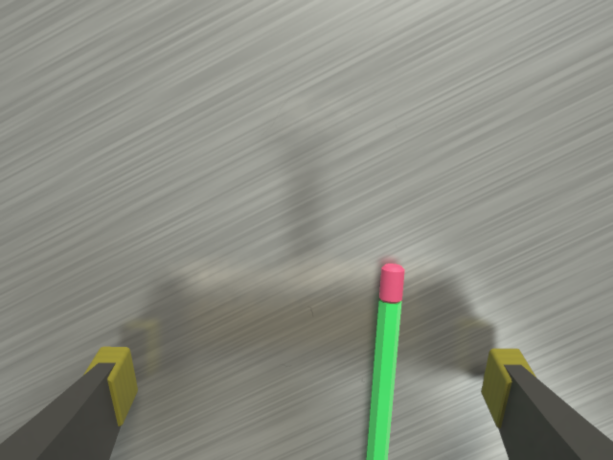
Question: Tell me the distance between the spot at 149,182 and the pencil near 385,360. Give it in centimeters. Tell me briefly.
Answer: Roughly 9.1 centimeters.

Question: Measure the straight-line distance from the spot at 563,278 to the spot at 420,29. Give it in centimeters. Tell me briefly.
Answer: roughly 8.9 centimeters

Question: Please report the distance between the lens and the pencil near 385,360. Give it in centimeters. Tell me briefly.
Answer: Depth: 14.7 centimeters.

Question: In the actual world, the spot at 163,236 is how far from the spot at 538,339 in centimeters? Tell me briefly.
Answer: Best guess: 12.4 centimeters.

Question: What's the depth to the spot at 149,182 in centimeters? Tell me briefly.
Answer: About 14.3 centimeters from the camera.

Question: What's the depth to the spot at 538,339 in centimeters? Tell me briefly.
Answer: About 15.3 centimeters.

